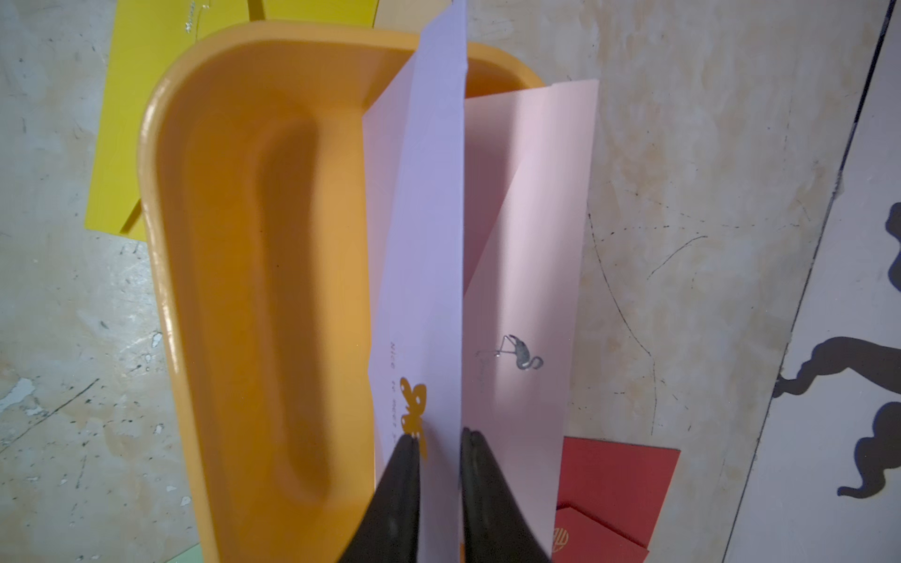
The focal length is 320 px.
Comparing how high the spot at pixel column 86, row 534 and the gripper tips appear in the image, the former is lower.
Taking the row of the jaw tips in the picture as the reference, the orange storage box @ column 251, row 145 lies above it.
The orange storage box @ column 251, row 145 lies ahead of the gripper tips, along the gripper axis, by 100 millimetres.
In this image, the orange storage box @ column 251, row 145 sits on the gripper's left.
